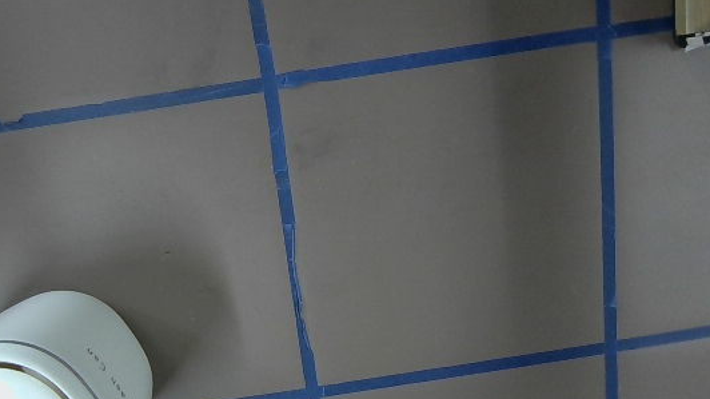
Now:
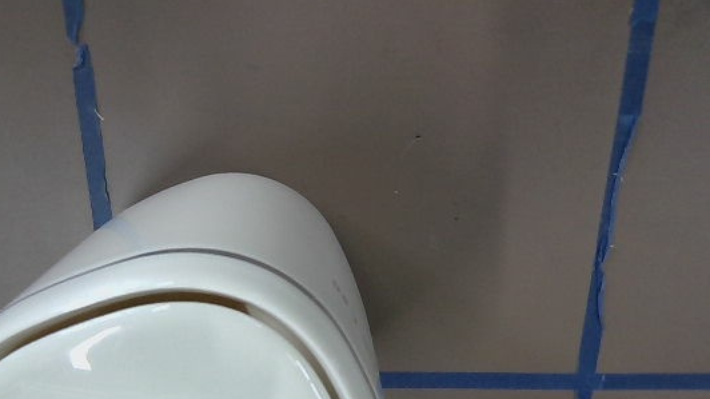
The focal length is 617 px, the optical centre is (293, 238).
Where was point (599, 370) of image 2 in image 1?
[319, 383]
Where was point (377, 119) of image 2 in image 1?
[139, 246]
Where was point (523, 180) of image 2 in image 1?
[237, 270]
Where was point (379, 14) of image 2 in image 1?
[127, 186]
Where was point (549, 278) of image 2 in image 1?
[270, 328]
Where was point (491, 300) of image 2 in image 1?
[238, 348]
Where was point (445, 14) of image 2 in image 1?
[166, 181]
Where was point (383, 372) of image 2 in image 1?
out of view
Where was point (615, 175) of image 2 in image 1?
[291, 259]
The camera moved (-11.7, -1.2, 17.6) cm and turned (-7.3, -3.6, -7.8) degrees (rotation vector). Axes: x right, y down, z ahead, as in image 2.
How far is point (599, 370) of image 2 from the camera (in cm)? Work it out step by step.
Match in image 1: (319, 383)
Lens distortion: small
With the camera's turn undone = (319, 383) rotated by (7.3, 3.6, 7.8) degrees = (343, 307)
Shift in x = 343 - 599 = -256 px
Pixels from centre = 343 - 293 = 50 px
Depth = (focal length * move right - pixels from centre * move ahead) / shift = (617 * (-11.7) - 50 * 17.6) / (-256) = (-7218.9 - 880) / (-256) = -8098.9 / (-256) = 31.6 cm
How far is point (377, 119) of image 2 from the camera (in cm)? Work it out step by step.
Match in image 1: (139, 246)
Lens distortion: small
With the camera's turn undone = (139, 246) rotated by (7.3, 3.6, 7.8) degrees = (184, 149)
Shift in x = 184 - 377 = -193 px
Pixels from centre = 184 - 293 = -109 px
Depth = (focal length * move right - pixels from centre * move ahead) / shift = (617 * (-11.7) - (-109) * 17.6) / (-193) = (-7218.9 - (-1918.4)) / (-193) = -5300.5 / (-193) = 27.5 cm
